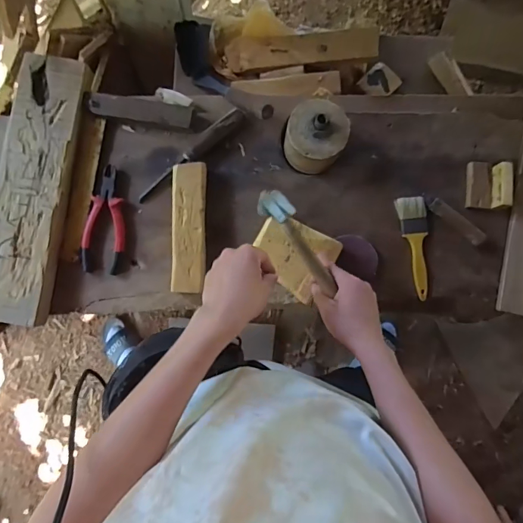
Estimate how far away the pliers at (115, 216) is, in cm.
69.3
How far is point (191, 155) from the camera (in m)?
0.68
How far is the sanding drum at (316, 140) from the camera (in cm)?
67.3
